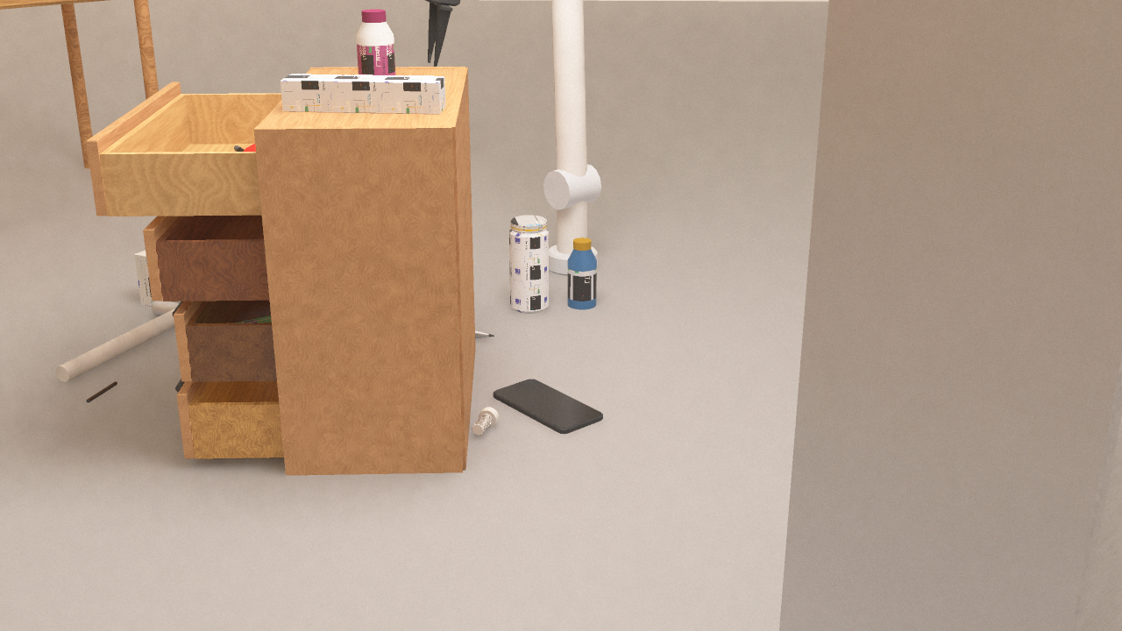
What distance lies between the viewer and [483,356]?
1.835 metres

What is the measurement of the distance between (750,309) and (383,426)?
780 mm

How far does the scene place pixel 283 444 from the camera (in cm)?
147.2

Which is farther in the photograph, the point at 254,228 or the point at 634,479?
the point at 254,228

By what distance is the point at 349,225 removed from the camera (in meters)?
1.375

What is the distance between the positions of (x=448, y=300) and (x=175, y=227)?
34.5cm

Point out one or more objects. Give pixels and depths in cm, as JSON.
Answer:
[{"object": "jar", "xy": [529, 264], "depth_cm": 196.5}, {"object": "hammer", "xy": [120, 343], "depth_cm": 182.8}]

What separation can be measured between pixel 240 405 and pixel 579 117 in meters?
0.879

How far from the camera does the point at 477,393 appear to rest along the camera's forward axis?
67.40 inches

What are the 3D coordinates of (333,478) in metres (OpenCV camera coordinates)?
(-0.278, 0.200, 1.480)

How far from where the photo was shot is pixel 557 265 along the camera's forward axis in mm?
2177

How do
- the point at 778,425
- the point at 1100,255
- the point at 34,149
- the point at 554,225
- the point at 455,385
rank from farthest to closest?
the point at 34,149 → the point at 554,225 → the point at 778,425 → the point at 455,385 → the point at 1100,255

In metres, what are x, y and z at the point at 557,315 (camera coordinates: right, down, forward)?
(-0.007, -0.001, 1.996)

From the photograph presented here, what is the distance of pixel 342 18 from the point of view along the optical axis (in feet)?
17.702

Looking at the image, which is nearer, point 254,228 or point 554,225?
point 254,228

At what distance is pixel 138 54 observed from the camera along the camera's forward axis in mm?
4468

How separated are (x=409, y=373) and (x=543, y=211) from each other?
3.811 feet

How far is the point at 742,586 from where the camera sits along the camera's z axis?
1.265 meters
